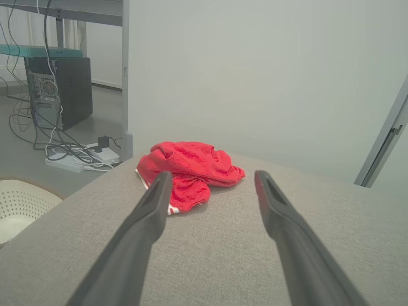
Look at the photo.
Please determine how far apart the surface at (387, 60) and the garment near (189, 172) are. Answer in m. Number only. 0.72
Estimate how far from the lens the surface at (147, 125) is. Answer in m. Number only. 0.90
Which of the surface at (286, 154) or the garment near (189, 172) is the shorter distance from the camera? garment near (189, 172)
